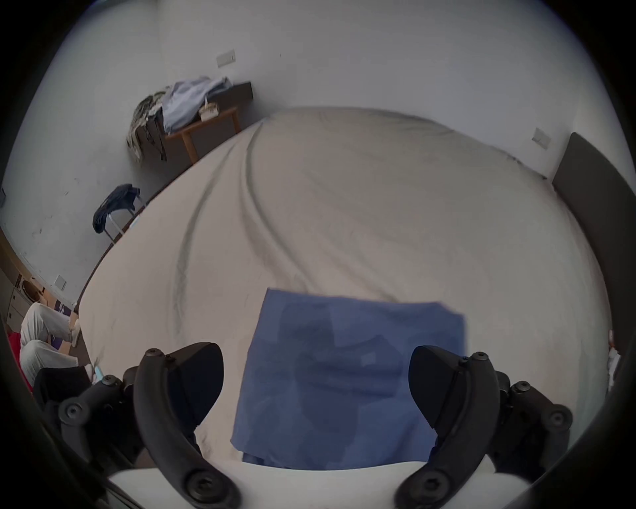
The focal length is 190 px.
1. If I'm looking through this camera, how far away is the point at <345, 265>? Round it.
approximately 0.27 meters
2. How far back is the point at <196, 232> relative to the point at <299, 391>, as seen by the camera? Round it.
approximately 0.16 meters
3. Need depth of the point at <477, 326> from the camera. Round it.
approximately 0.19 meters
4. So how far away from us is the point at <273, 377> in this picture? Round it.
approximately 0.18 meters
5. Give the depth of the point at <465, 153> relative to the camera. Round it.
approximately 0.54 meters
